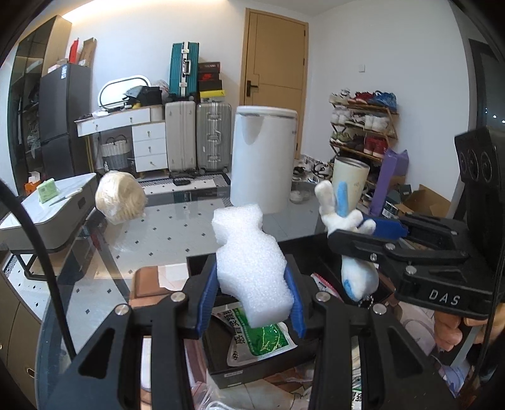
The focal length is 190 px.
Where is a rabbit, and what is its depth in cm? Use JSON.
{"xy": [344, 214], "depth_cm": 15.0}
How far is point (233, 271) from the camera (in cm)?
9.8
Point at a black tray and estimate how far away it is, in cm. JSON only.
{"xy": [252, 372], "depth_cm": 9.9}
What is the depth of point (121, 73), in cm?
142.7
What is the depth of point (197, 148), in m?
1.810
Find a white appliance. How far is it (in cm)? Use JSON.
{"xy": [262, 158], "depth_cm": 36.9}
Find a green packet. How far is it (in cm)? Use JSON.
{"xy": [265, 341], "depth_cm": 15.8}
